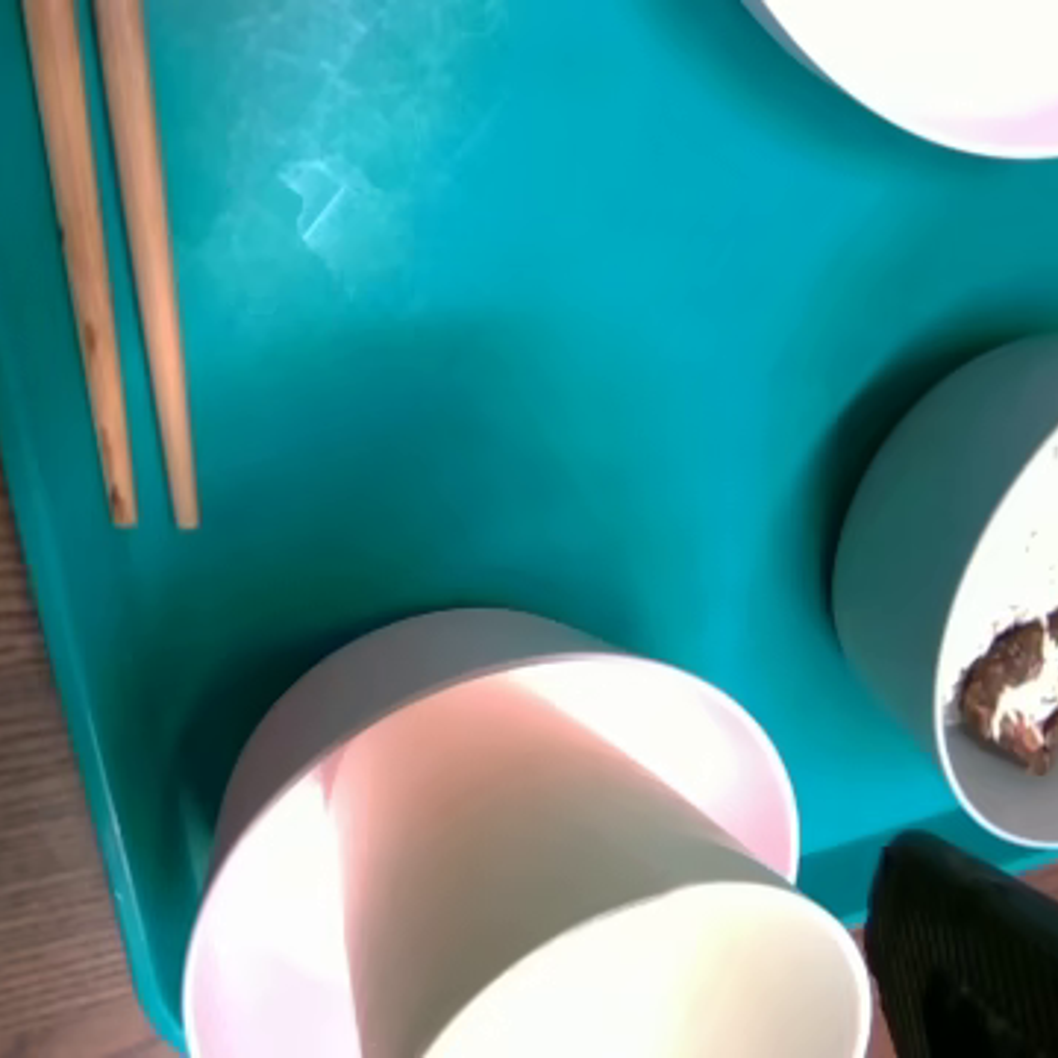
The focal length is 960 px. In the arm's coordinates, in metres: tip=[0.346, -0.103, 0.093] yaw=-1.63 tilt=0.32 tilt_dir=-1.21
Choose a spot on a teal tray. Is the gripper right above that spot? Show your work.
Teal tray: pixel (586, 277)
Spot straight below the gripper: (265, 544)
Error right in the picture ≈ 0.065 m
Error up in the picture ≈ 0.050 m
Picture right, in the arm's axes = (cos(yaw), sin(yaw)) = (cos(-1.63), sin(-1.63)) = (-0.059, -0.998)
Picture up, in the arm's axes = (-sin(yaw), cos(yaw)) = (0.998, -0.059)
Move = error right × picture right + error up × picture up = 0.065 × (-0.059, -0.998) + 0.050 × (0.998, -0.059) = (0.046, -0.068) m
New position = tip + move = (0.346, -0.103) + (0.046, -0.068) = (0.392, -0.171) m
Length of the move = √(0.046² + (-0.068)²) = 0.082 m
Lined up (within 0.02 m)? 0.082 ≥ 0.02, so no
